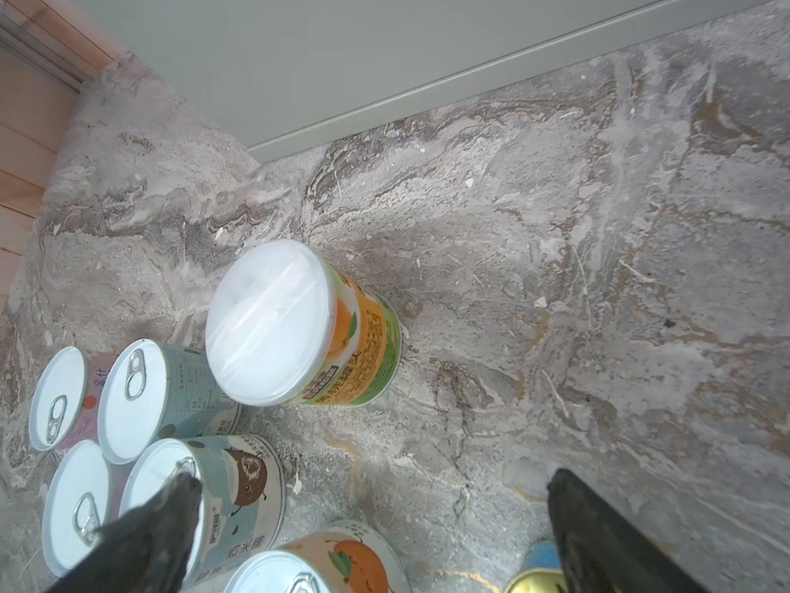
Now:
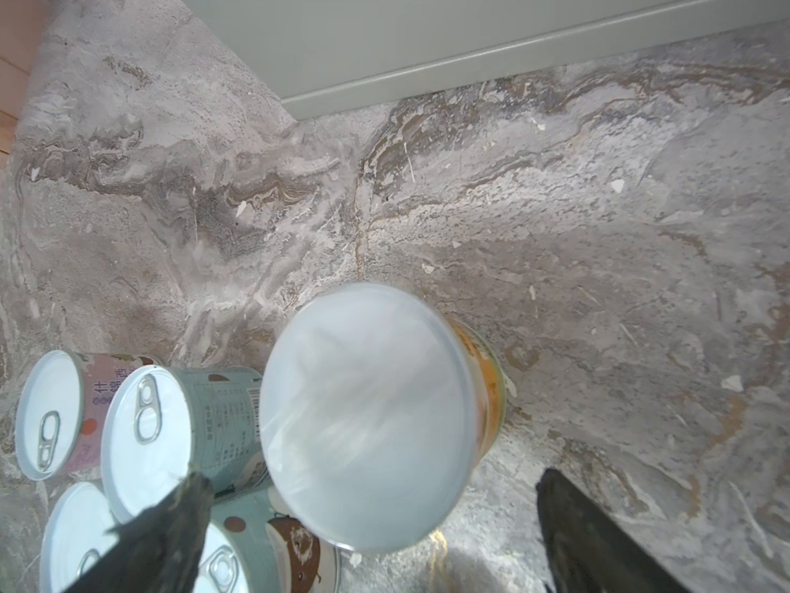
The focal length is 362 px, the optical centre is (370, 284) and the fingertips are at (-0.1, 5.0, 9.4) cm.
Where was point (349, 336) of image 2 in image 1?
[259, 272]
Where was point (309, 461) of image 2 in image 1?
[235, 352]
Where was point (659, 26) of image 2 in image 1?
[484, 78]
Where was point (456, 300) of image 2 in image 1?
[369, 276]
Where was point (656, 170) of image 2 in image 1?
[491, 169]
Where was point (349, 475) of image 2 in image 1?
[259, 353]
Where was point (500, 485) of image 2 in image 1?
[399, 405]
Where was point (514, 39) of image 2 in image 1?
[401, 91]
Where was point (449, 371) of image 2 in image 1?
[315, 279]
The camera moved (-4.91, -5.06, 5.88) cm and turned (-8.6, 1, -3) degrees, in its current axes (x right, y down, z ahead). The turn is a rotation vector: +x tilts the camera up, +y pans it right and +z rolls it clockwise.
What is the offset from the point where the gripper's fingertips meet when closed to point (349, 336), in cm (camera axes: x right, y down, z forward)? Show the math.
In image 1: (259, 272)
Lens distortion: small
Without the rotation = (259, 272) rotated by (8.6, -1, 3) degrees = (252, 211)
Disparity in y = 211 - 336 = -125 px
Pixels from centre = 211 - 284 = -73 px
Depth = (focal length * move down - pixels from centre * move ahead) / disparity = (362 * (-5.06) - (-73) * 5.88) / (-125) = (-1831.72 - (-429.24)) / (-125) = -1402.48 / (-125) = 11.2 cm
Right of the camera = (x - centre x) * depth / focal length = (349 - 370) * 11.2 / 362 = -0.6 cm
Down from the camera = (y - centre y) * depth / focal length = (336 - 284) * 11.2 / 362 = 1.6 cm
Offset = (right, down, depth) - fingertips = (-0.6, 1.6, 11.2) - (-0.1, 5.0, 9.4) = (-0.5, -3.4, 1.8) cm
Would closing now pinch that exact spot? no
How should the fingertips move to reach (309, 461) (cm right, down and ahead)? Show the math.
In image 1: (235, 352)
Lens distortion: small
Without the rotation = (235, 352) rotated by (8.6, -1, 3) degrees = (228, 290)
Disparity in y = 290 - 461 = -171 px
Pixels from centre = 290 - 284 = 6 px
Depth = (focal length * move down - pixels from centre * move ahead) / disparity = (362 * (-5.06) - 6 * 5.88) / (-171) = (-1831.72 - 35.28) / (-171) = -1867 / (-171) = 10.9 cm
Right of the camera: about -1.8 cm
Down from the camera: about 5.0 cm
Offset = (right, down, depth) - fingertips = (-1.8, 5.0, 10.9) - (-0.1, 5.0, 9.4) = (-1.7, 0.0, 1.5) cm
Would closing now pinch that exact spot? maybe
